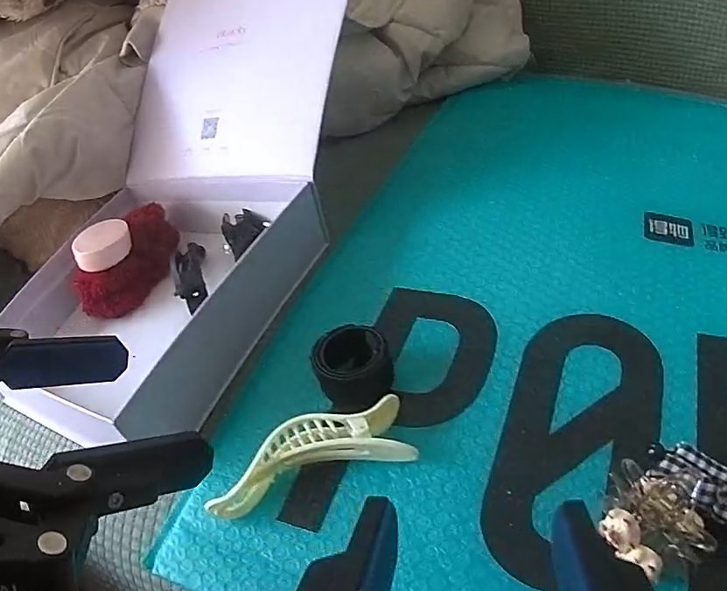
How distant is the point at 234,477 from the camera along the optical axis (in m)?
0.280

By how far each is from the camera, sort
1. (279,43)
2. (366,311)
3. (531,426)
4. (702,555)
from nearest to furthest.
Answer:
(702,555), (531,426), (366,311), (279,43)

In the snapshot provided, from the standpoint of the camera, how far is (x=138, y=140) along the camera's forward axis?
48.7 centimetres

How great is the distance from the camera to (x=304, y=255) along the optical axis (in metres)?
0.404

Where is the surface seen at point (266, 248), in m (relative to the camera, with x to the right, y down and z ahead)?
(-0.066, -0.033, 0.361)

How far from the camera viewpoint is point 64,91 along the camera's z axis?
1.410ft

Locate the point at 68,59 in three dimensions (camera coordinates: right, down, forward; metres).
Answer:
(-0.320, -0.254, 0.467)

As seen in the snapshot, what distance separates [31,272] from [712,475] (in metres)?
0.631

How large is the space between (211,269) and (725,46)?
0.667 metres

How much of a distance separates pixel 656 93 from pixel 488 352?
0.461 metres

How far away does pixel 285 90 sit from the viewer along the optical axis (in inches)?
15.99

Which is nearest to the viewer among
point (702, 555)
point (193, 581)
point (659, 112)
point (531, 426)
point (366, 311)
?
point (702, 555)

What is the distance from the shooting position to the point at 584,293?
1.075ft

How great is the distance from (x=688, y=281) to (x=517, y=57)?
1.293 feet

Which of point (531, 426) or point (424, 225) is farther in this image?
point (424, 225)

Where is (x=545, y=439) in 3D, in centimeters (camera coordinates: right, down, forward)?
(9.3, 7.4, 25.8)

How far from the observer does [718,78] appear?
0.565 metres

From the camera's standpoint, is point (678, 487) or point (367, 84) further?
point (367, 84)

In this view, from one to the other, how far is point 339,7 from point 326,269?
21.1cm

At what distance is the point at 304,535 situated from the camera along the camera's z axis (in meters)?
0.246

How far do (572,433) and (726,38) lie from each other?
24.01 inches

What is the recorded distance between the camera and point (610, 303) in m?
0.317

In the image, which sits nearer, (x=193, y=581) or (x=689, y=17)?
(x=193, y=581)
